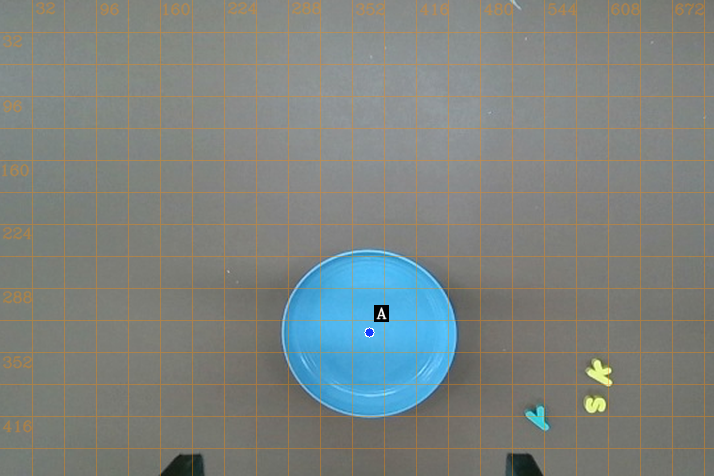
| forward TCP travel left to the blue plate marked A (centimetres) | 43 |
